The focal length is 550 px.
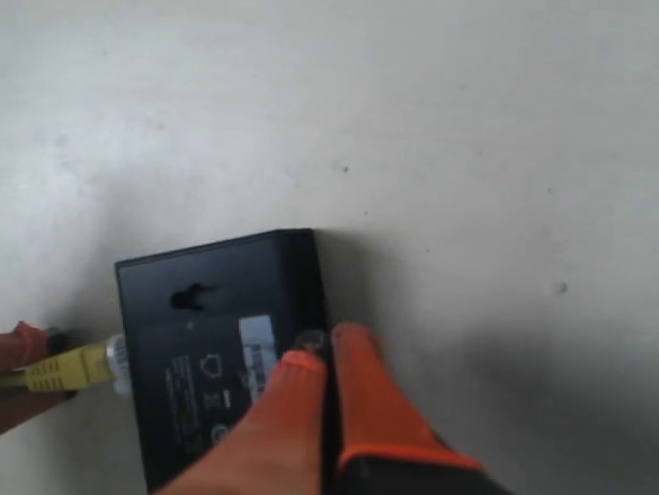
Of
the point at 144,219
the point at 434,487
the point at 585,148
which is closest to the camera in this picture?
the point at 434,487

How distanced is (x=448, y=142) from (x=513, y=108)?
1.8 cm

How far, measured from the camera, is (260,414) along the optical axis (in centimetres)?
8.3

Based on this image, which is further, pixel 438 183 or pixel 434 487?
pixel 438 183

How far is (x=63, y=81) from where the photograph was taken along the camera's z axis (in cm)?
19.3

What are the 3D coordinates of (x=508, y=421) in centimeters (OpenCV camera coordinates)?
(4.5, 4.3, 14.2)

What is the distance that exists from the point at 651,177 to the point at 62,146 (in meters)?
0.181

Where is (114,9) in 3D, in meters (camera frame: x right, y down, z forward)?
(-0.072, -0.080, 0.184)

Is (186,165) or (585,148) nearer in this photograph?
(585,148)

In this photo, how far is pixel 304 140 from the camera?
16.0cm

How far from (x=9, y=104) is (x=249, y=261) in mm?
130

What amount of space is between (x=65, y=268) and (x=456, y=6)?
15.2cm

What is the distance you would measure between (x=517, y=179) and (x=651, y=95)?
0.114 ft

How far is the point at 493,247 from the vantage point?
14.1 cm

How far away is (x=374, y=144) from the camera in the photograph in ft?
0.499

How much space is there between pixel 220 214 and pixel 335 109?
4.8 cm

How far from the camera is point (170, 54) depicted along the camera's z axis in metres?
0.176

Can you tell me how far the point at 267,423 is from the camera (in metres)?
0.080

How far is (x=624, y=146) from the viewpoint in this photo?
0.425 ft

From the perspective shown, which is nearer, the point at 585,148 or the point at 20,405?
the point at 585,148

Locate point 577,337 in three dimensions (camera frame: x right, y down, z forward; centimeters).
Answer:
(5.9, 2.2, 13.5)

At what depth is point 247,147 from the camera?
16.7 cm

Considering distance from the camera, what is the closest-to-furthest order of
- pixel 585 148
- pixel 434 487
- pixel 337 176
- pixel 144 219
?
pixel 434 487, pixel 585 148, pixel 337 176, pixel 144 219
